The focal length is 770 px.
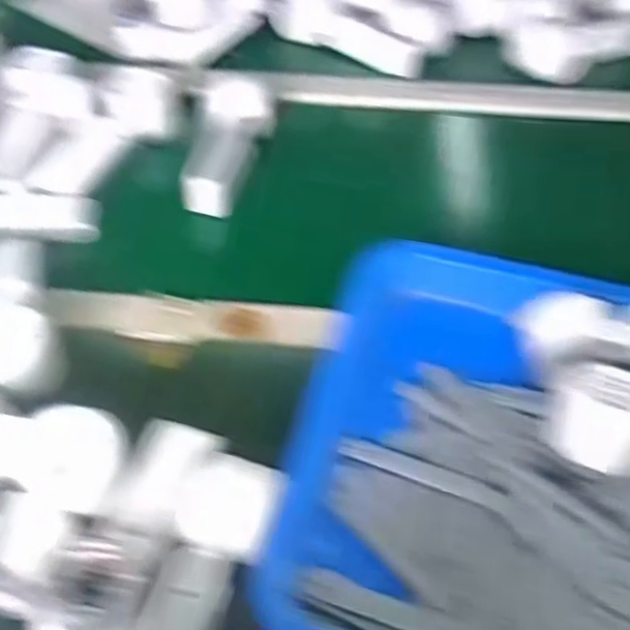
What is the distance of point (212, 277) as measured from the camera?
3.144 ft

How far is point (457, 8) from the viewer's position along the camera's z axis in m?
0.92

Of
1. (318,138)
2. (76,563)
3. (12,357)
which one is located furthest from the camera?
(318,138)

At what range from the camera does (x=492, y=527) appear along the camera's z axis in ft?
1.63

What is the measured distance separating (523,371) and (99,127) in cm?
45.7

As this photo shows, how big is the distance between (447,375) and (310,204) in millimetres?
531

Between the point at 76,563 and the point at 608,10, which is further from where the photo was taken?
the point at 608,10

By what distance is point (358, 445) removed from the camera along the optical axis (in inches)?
20.72

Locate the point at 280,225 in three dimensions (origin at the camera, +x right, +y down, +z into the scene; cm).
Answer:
(-4.7, -12.2, 103.5)

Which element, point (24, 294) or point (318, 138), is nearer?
point (24, 294)

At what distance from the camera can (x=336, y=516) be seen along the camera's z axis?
49.9cm

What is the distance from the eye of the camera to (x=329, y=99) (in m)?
0.79

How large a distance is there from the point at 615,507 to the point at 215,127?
46.2cm

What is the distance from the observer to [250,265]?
3.347 feet

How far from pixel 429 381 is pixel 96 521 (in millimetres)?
254

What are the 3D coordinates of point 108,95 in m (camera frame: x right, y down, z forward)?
(-0.209, -0.222, 0.758)

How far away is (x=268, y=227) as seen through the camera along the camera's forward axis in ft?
3.35

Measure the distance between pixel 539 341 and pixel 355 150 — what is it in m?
0.58

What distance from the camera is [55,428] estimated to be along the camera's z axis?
0.46 m

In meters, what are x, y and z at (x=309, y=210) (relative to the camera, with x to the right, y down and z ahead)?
(-0.008, -0.145, 1.063)

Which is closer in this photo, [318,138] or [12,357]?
[12,357]

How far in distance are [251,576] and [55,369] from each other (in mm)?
225

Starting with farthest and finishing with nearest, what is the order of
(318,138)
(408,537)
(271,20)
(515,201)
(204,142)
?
1. (515,201)
2. (318,138)
3. (271,20)
4. (204,142)
5. (408,537)
